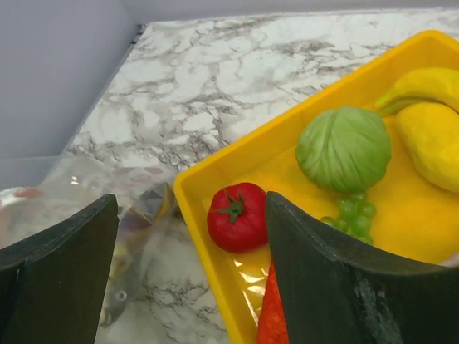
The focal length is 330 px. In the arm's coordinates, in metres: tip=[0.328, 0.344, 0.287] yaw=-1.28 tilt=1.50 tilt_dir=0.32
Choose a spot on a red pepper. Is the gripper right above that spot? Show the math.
Red pepper: at (272, 322)
Where the gripper would land: (294, 309)
Error right in the image ≈ -0.017 m
Error up in the image ≈ -0.018 m
Image right, in the arm's axes = (cos(yaw), sin(yaw)) = (cos(-1.28), sin(-1.28)) = (0.287, -0.958)
Image up, in the arm's axes = (-sin(yaw), cos(yaw)) = (0.958, 0.287)
Move = error right × image right + error up × image up = -0.017 × (0.287, -0.958) + (-0.018) × (0.958, 0.287) = (-0.022, 0.011) m
Goal = tip + move = (0.328, 0.344) + (-0.022, 0.011) = (0.306, 0.355) m
Distance to move = √((-0.022)² + 0.011²) = 0.025 m
Lined up (within 0.02 m)? 0.025 ≥ 0.02, so no
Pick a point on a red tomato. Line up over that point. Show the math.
Red tomato: at (236, 216)
Where the gripper would land: (294, 309)
Error right in the image ≈ -0.036 m
Error up in the image ≈ 0.086 m
Image right, in the arm's axes = (cos(yaw), sin(yaw)) = (cos(-1.28), sin(-1.28)) = (0.287, -0.958)
Image up, in the arm's axes = (-sin(yaw), cos(yaw)) = (0.958, 0.287)
Move = error right × image right + error up × image up = -0.036 × (0.287, -0.958) + 0.086 × (0.958, 0.287) = (0.072, 0.059) m
Goal = tip + move = (0.328, 0.344) + (0.072, 0.059) = (0.400, 0.403) m
Distance to move = √(0.072² + 0.059²) = 0.093 m
Lined up already (within 0.02 m)? 0.093 ≥ 0.02, so no
